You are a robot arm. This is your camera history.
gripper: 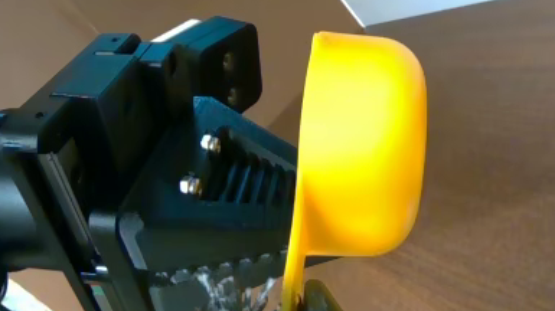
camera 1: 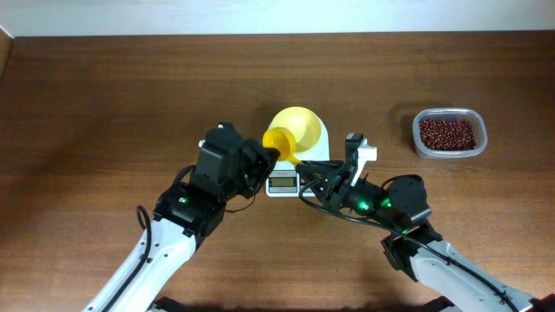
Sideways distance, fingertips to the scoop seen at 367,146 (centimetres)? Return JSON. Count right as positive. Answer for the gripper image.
{"right_cm": 2.0}
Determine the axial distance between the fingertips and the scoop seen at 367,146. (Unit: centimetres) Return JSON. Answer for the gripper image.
{"answer_cm": 2.1}
